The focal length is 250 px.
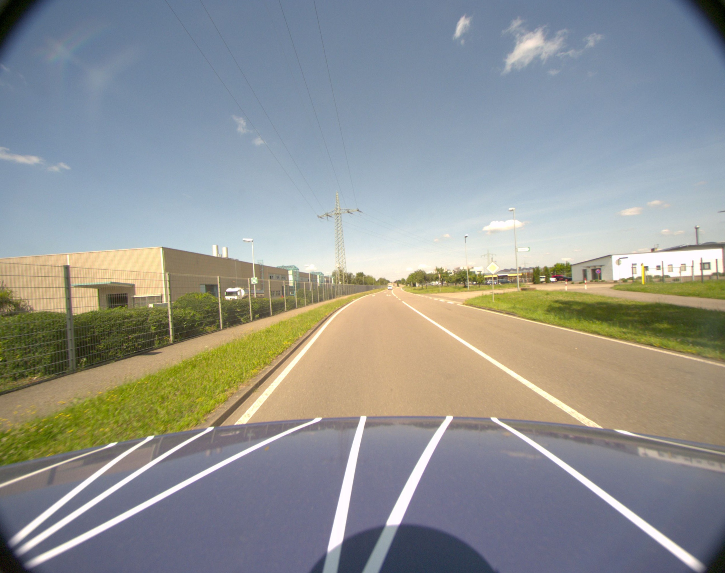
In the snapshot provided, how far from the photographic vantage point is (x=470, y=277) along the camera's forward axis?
45.8m

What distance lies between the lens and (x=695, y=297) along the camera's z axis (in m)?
13.7

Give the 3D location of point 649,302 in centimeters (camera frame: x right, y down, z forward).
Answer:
(1487, 68, 1324)

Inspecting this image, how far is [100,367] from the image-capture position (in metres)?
7.75

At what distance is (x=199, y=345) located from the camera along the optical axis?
25.5 ft

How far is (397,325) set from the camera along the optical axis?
417 inches

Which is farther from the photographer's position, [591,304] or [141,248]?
[141,248]

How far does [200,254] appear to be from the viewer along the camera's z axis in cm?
4751

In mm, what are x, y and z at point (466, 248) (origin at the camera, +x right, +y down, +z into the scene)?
(15322, -6063, 37937)

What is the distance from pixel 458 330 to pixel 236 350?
707 cm

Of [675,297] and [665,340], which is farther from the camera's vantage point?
[675,297]

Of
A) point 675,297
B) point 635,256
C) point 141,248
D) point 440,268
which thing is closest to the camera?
point 675,297

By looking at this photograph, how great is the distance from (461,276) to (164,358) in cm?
5283

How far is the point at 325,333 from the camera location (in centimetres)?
928

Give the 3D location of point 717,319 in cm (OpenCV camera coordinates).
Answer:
(1119, 94, 806)

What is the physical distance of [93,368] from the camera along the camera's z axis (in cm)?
755

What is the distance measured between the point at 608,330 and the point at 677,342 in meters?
1.31

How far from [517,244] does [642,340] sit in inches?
776

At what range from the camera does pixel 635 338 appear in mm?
6480

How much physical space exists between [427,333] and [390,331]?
1.35 m

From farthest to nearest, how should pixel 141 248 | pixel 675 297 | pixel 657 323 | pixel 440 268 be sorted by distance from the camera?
pixel 440 268
pixel 141 248
pixel 675 297
pixel 657 323

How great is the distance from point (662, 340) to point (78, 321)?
52.4 feet

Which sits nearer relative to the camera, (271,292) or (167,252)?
(271,292)
